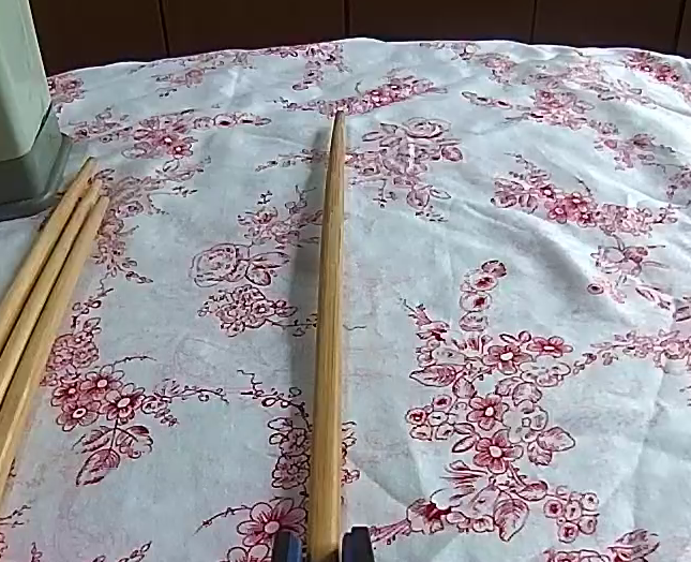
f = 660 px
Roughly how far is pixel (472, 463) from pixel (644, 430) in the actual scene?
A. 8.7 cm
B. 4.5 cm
B
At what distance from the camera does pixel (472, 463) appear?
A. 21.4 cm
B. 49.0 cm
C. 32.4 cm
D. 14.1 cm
D
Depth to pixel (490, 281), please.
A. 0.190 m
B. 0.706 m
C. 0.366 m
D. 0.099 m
A
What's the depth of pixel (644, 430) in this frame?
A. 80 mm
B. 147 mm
B
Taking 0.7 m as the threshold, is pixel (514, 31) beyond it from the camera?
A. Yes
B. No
A
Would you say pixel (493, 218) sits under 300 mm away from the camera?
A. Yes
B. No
A
